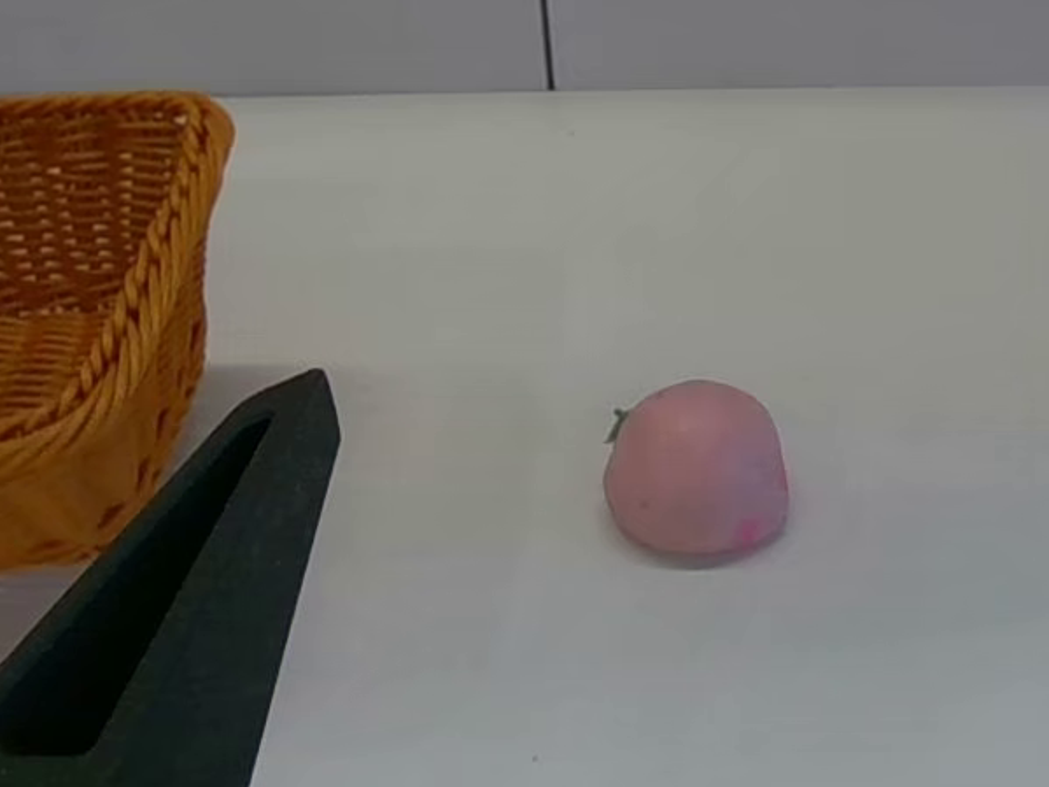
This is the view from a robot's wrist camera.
How wide does the hand have to open to take the peach at (696, 472)? Use m. Digits only.
=> 0.057
What distance separates the peach at (696, 472) from the table at (939, 214)? Use m. Digits only.
=> 0.269
